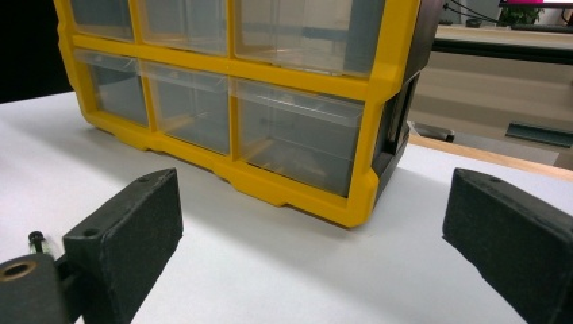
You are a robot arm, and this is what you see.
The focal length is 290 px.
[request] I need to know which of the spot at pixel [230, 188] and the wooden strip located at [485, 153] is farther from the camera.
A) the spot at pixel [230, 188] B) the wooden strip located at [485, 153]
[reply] B
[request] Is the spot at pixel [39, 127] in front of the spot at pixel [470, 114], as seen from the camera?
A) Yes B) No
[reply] A
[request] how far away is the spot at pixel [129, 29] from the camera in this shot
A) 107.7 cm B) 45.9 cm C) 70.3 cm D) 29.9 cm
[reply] D
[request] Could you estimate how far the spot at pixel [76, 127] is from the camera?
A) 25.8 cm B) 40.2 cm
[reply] B
